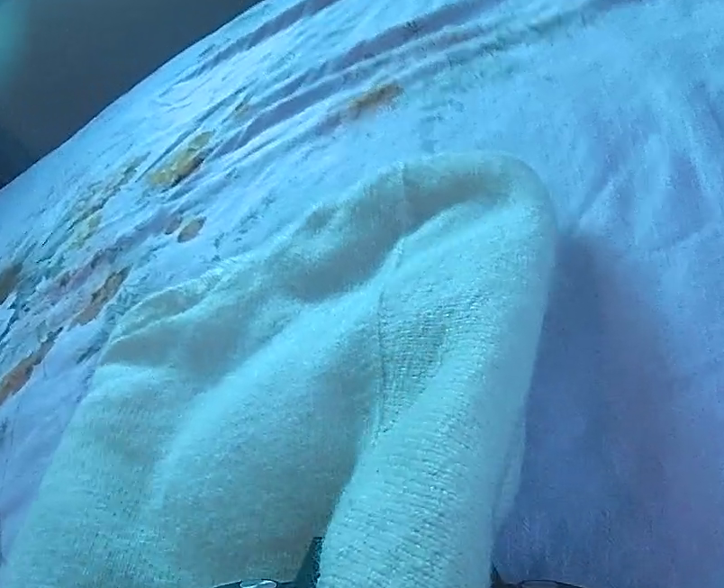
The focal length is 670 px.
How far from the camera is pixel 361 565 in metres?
0.10

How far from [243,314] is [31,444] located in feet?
0.58

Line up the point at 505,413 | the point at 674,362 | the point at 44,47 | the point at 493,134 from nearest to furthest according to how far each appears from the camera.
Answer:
the point at 505,413, the point at 674,362, the point at 493,134, the point at 44,47

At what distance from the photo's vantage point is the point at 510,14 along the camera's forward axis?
14.76 inches

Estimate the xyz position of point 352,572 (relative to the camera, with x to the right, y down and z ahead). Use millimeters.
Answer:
(-2, 43, 98)

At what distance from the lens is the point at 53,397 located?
338mm

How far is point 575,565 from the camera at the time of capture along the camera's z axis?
130 mm

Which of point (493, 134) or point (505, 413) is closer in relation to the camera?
point (505, 413)

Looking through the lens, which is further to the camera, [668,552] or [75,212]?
[75,212]

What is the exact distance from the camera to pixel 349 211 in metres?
0.21

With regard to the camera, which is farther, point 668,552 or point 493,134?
point 493,134

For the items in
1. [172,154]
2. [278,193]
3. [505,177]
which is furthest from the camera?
[172,154]

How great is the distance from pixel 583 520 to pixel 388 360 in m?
0.06

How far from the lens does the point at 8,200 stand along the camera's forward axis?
40.66 inches

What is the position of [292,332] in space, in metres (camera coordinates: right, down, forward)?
(-0.020, 0.011, 0.194)

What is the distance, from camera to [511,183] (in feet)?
0.60

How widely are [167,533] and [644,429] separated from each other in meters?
0.12

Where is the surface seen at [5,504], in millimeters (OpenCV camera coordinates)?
(-180, 98, 290)

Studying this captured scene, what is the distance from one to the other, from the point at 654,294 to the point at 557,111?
4.63 inches

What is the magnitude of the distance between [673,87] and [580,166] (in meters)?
0.06

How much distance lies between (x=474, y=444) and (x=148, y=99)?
0.87 m

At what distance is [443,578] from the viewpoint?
0.307ft

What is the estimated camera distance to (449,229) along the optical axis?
17.8cm
